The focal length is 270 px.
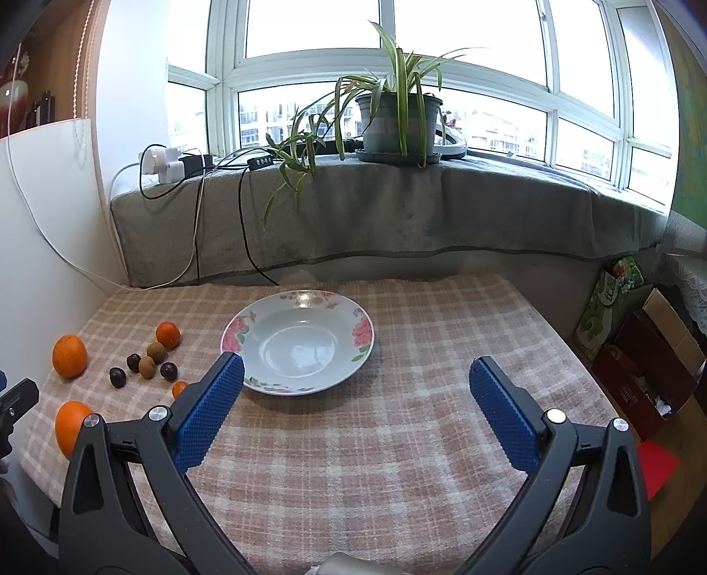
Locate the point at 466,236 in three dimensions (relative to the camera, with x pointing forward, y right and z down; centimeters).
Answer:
(45.2, 20.1, -9.0)

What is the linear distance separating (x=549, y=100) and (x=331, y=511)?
1652mm

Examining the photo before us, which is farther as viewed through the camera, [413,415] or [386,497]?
[413,415]

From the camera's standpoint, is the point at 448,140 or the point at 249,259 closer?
the point at 249,259

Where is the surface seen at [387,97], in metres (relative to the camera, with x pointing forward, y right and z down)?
(0.340, 0.052, -0.287)

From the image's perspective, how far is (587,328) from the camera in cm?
56.2

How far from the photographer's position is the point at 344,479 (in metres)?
0.19

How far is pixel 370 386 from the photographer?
278 mm

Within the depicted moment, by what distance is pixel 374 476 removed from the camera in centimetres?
18.7

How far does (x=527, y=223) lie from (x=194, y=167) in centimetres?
63.8

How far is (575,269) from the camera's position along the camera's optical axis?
0.51 metres

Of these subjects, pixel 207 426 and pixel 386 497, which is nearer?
pixel 207 426

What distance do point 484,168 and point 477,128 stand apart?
0.88m

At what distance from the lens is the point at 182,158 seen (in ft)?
1.30

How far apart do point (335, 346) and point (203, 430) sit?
25.4 cm

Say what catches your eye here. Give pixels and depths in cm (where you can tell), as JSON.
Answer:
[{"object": "potted plant", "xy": [397, 118]}, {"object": "checked cloth", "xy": [397, 419], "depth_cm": 23.7}, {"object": "grey-draped sill", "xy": [376, 220], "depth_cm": 42.8}, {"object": "plate", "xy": [297, 340], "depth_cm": 33.3}]

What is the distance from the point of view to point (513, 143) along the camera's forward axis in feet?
3.44

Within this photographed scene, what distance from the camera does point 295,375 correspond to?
285 mm
